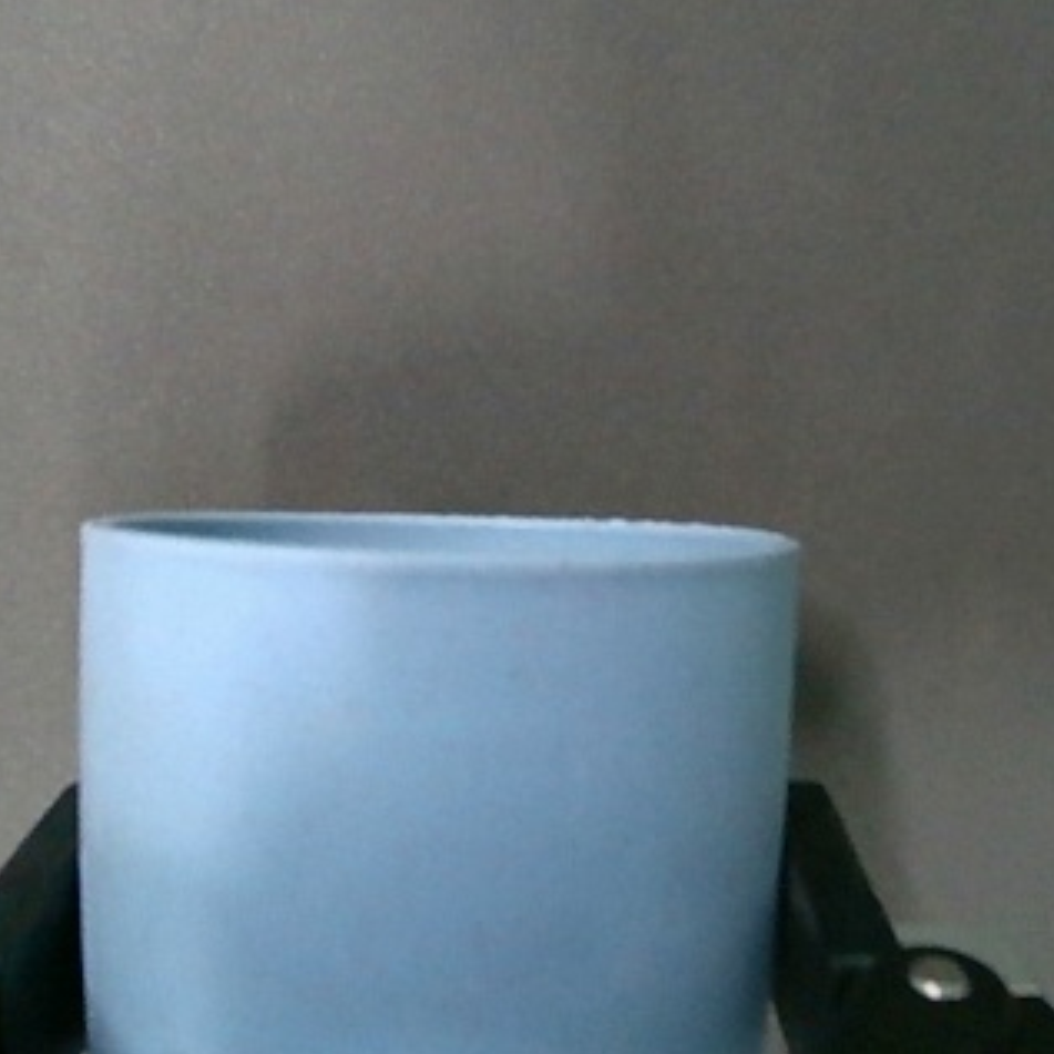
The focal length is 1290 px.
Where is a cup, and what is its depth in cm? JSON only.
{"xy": [433, 779], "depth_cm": 10.7}
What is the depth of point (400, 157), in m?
0.185
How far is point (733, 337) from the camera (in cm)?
18.3
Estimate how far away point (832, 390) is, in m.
0.182
